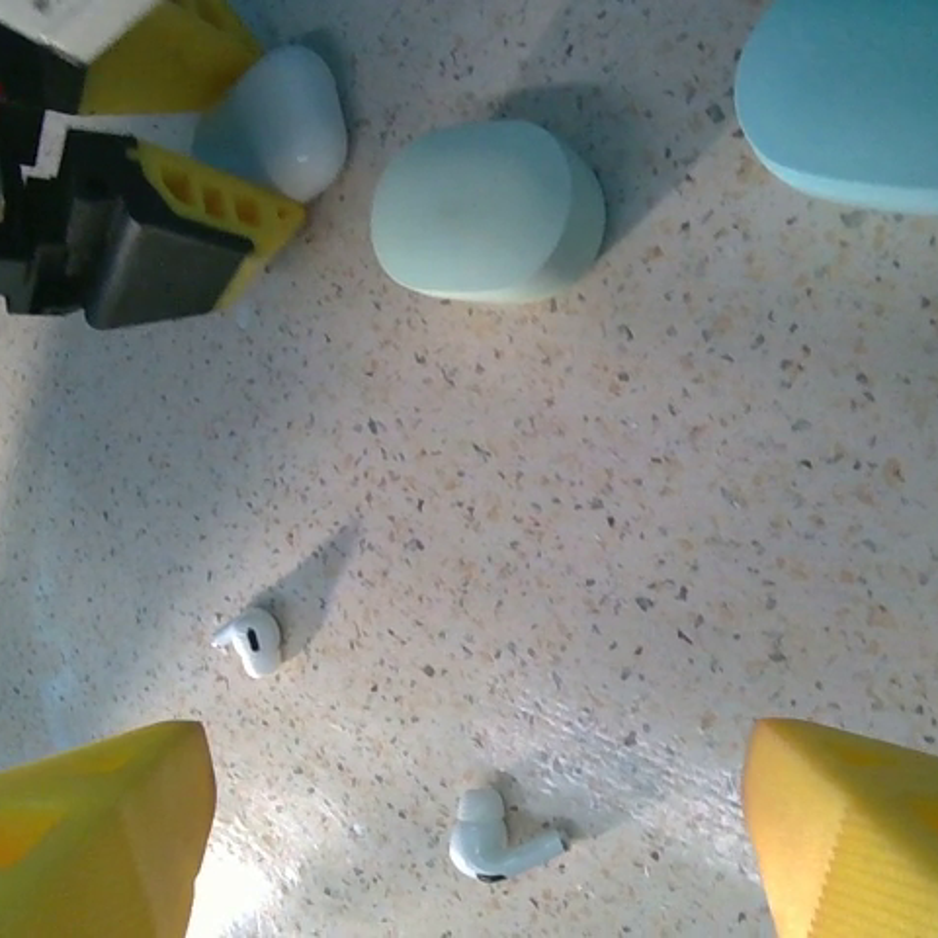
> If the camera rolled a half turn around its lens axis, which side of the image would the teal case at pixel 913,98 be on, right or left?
Left.
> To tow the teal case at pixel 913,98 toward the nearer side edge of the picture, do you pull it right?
Yes.
